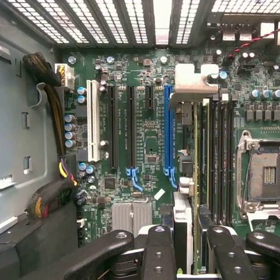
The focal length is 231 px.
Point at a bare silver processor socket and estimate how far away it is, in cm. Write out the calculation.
Pixel: (271, 175)
Edges: (269, 139), (269, 216)
Apparent span = 216 - 139 = 77 px
Physical span ≈ 8.7 cm
Distance = focal length × physical span / apparent span = 231 × 8.7 / 77 = 26.1 cm
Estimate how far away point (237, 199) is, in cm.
26.3
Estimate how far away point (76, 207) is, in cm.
25.7
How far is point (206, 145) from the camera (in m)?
0.255
